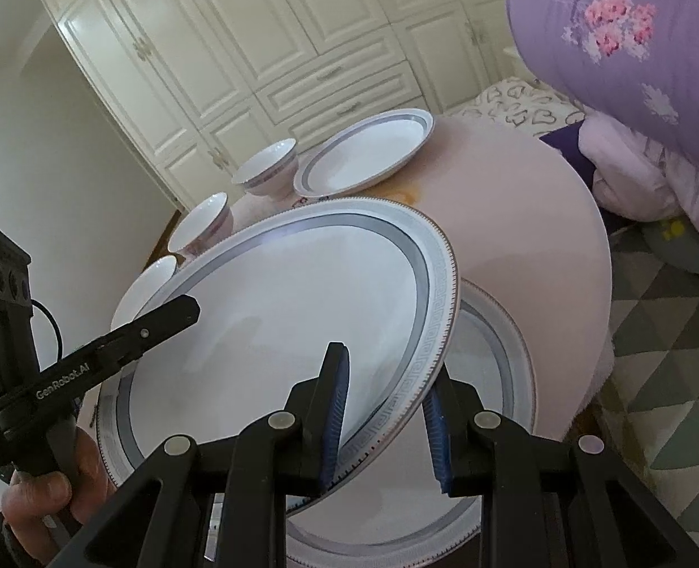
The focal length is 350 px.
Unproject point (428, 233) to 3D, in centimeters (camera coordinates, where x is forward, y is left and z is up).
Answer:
(14.2, -3.3, 2.1)

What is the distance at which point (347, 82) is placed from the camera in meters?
1.56

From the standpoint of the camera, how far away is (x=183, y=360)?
190 mm

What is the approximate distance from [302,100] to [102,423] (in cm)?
179.8

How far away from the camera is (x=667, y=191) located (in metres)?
0.32

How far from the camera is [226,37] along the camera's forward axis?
134.8 centimetres

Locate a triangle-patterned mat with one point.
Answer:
(698,373)

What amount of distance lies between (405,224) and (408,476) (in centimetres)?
13.7

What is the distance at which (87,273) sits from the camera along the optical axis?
84.07 inches

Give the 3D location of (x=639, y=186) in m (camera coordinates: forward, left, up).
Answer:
(0.350, -0.404, 0.132)

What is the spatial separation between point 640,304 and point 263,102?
1804 millimetres

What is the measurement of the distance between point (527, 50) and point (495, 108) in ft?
2.70

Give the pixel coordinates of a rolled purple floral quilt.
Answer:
(698, 34)

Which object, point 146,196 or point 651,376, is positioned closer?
point 651,376

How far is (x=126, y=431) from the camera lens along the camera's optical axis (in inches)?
5.51

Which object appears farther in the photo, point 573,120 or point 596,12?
point 573,120

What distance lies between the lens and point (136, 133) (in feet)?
5.45

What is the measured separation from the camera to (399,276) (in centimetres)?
15.2

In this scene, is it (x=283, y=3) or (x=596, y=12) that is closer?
(x=596, y=12)
